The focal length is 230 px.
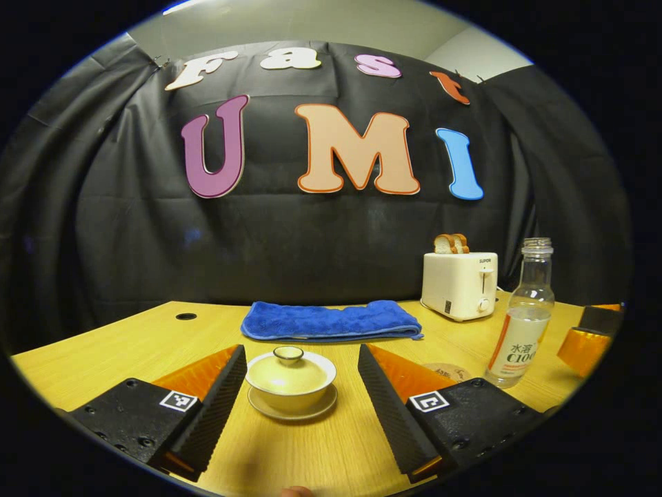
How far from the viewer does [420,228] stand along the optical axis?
0.58 metres

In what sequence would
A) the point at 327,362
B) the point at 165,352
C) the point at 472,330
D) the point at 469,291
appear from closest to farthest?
the point at 327,362, the point at 165,352, the point at 472,330, the point at 469,291

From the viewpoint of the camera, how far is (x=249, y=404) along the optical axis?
0.17m

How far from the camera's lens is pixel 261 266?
0.56 metres

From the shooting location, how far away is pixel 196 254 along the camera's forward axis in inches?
20.91

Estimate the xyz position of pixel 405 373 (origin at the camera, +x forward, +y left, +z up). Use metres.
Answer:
(0.101, -0.044, -0.078)

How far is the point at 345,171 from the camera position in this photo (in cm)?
53.5

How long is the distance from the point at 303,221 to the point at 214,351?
1.274 ft

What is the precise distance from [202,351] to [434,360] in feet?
1.16

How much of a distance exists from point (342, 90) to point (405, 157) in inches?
12.34

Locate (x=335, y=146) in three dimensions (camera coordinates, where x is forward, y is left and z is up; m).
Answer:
(0.517, -0.017, 0.295)

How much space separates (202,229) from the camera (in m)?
0.53

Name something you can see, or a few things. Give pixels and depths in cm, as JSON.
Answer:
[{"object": "folded blue towel", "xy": [330, 322], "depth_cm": 36.5}, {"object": "teacup", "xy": [292, 379], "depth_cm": 14.9}, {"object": "white toaster", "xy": [459, 284], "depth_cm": 39.7}]

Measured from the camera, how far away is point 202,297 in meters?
0.55

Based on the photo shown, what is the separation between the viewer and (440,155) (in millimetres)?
572

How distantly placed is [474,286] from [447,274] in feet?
0.27

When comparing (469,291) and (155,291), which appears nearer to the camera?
(469,291)

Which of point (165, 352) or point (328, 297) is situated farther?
point (328, 297)
